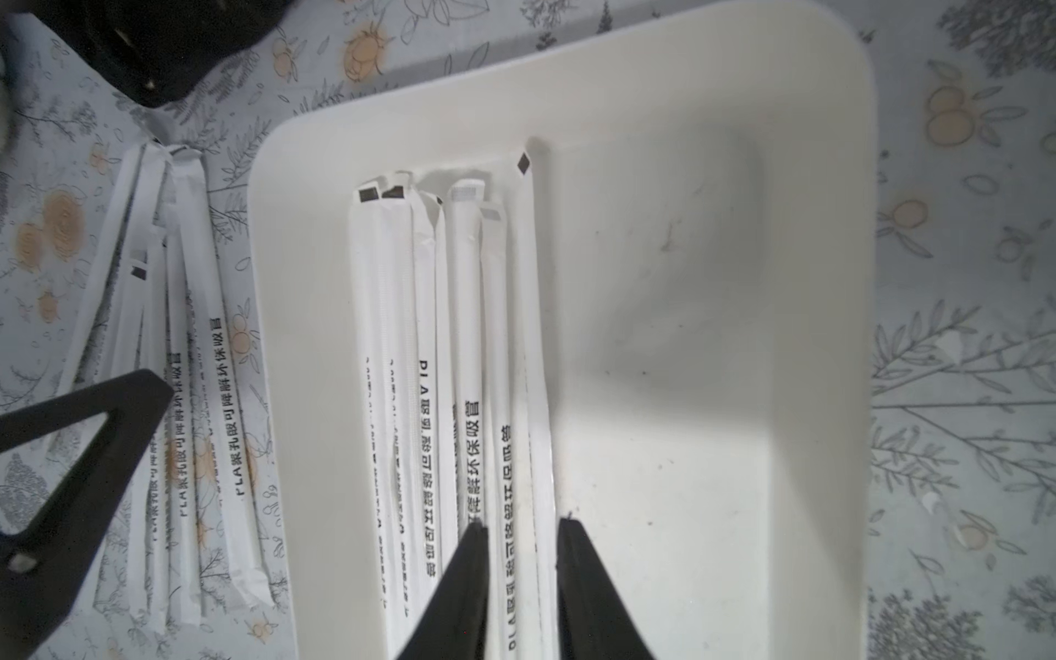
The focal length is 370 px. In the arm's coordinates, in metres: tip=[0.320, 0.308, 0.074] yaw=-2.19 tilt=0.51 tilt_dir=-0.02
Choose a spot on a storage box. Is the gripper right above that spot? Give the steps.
Storage box: at (686, 342)
Spot straight below the gripper: (565, 461)
Error right in the image ≈ 0.042 m
Error up in the image ≈ 0.045 m
Image right, in the arm's axes = (cos(yaw), sin(yaw)) = (cos(-2.19), sin(-2.19)) = (-0.580, -0.814)
Image up, in the arm's axes = (-sin(yaw), cos(yaw)) = (0.814, -0.580)
Move = error right × image right + error up × image up = 0.042 × (-0.580, -0.814) + 0.045 × (0.814, -0.580) = (0.012, -0.060) m
Target = tip + move = (0.320, 0.308) + (0.012, -0.060) = (0.332, 0.248) m
Length of the move = √(0.012² + (-0.060)²) = 0.061 m
Lined up (within 0.02 m)? 0.061 ≥ 0.02, so no
